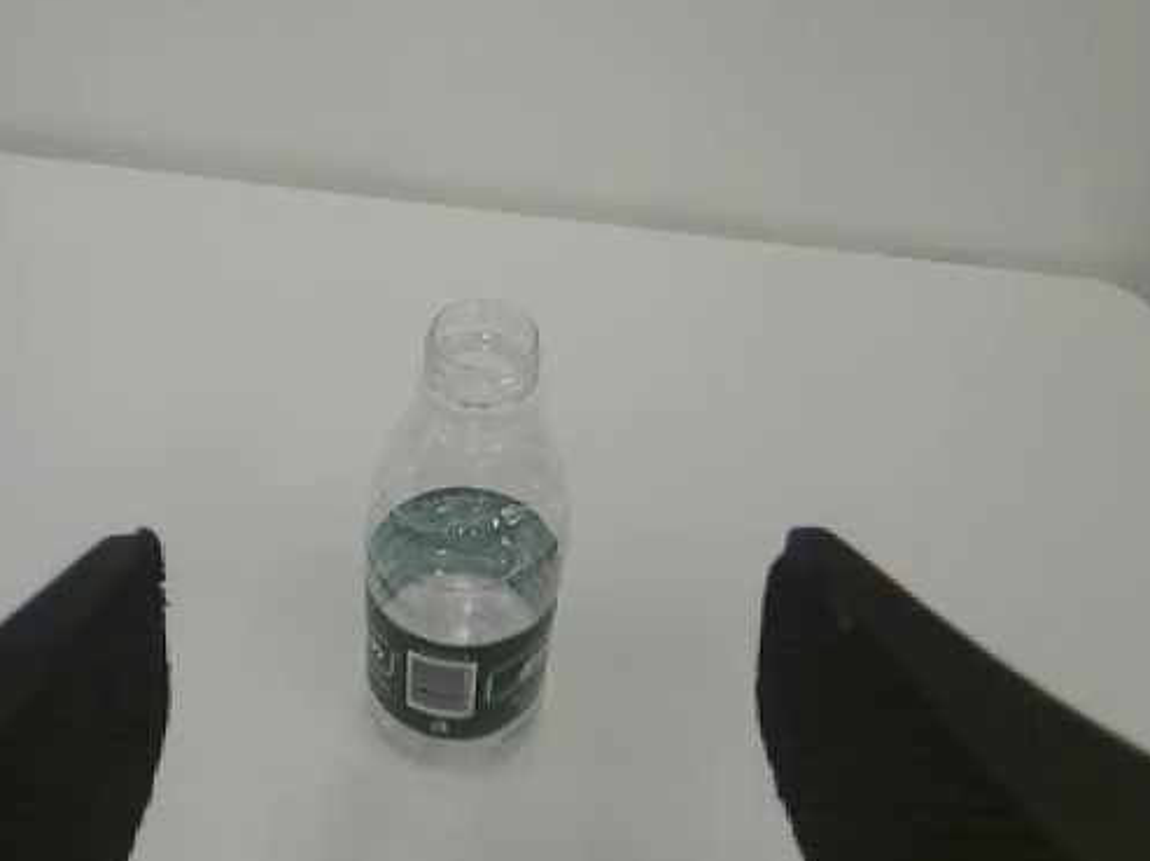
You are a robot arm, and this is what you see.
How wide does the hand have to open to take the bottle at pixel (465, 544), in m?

The bottle at pixel (465, 544): about 0.058 m.

